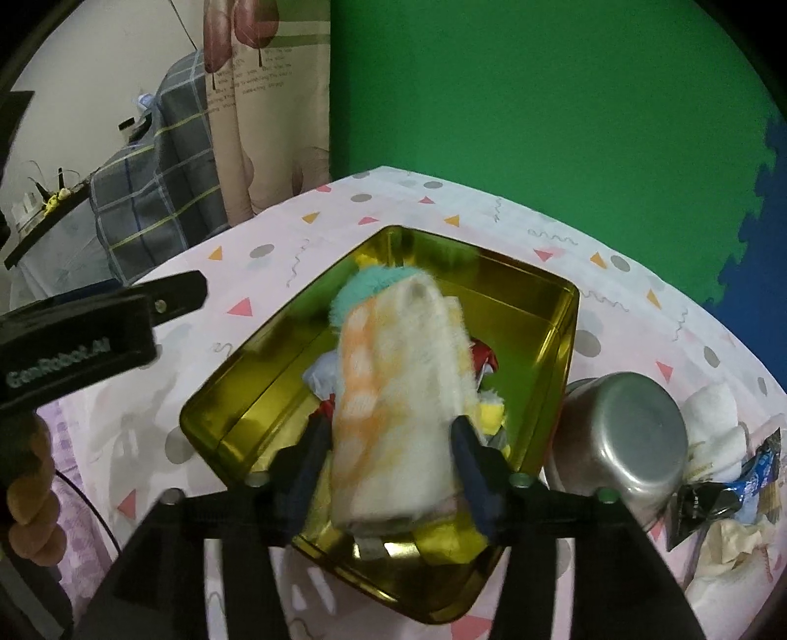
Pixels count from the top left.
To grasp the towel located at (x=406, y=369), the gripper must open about 6.3 cm.
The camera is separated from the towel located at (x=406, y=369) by 12.9 cm.
